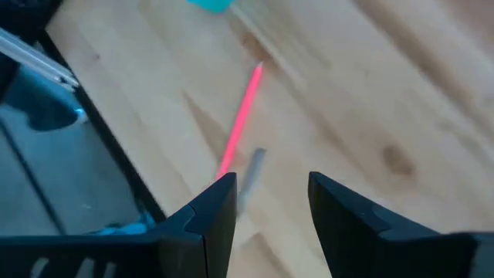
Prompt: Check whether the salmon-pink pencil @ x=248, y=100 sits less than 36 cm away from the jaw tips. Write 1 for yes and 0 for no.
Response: 1

